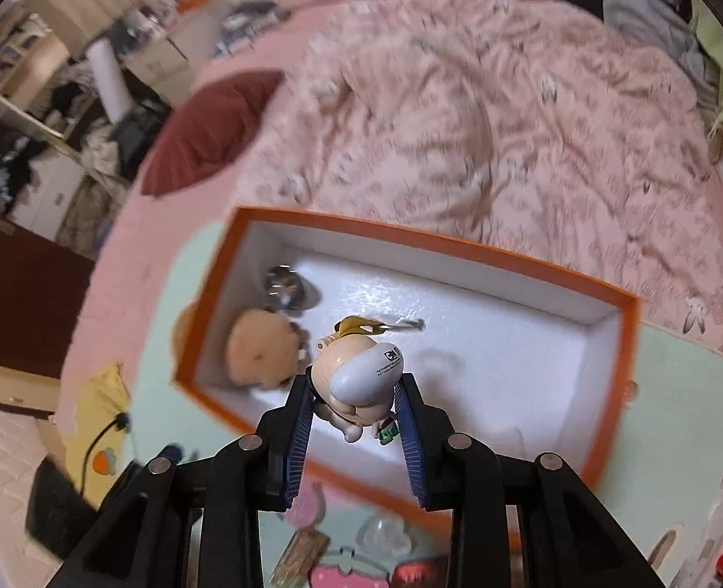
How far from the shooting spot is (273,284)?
8.44 inches

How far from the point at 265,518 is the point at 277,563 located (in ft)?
0.14

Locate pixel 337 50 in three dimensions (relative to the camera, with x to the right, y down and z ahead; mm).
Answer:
(-52, -574, 557)

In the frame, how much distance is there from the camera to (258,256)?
0.715 feet

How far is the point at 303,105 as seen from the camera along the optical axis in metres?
0.54

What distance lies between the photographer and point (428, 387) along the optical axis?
0.590 ft

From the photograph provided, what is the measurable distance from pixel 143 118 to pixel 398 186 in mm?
1634

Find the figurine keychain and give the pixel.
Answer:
[359,370]

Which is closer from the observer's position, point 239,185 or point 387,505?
point 387,505

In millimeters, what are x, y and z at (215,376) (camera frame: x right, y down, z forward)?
(-105, 59, 198)

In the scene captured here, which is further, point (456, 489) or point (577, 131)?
point (577, 131)

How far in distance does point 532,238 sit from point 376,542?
15.37 inches

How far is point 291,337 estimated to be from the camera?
0.662ft

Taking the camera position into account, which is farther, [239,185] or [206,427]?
[239,185]

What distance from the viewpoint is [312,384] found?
4.19 inches

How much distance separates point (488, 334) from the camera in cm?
17.8

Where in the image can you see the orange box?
(624,348)

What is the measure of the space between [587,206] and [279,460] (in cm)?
52.6

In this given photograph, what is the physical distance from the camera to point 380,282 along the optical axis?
0.21 metres
